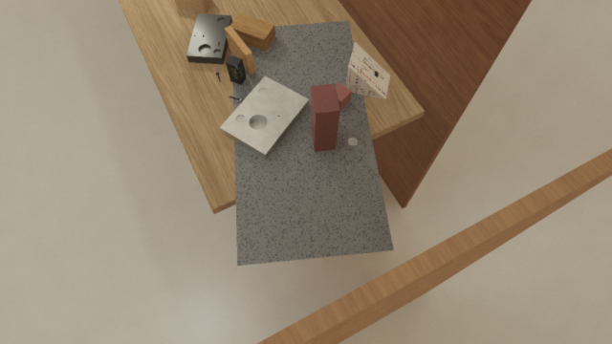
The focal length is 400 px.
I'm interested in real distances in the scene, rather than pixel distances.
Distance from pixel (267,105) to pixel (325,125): 8 inches
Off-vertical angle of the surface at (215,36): 90 degrees
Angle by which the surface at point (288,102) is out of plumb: 90 degrees
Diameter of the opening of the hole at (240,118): 1 inch
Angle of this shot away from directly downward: 26 degrees
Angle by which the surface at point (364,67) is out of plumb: 48 degrees
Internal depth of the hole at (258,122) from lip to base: 1 inch
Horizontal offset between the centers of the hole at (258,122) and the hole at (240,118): 2 inches
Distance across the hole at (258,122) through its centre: 2 inches
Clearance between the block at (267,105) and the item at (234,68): 2 inches
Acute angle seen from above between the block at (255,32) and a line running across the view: 26 degrees
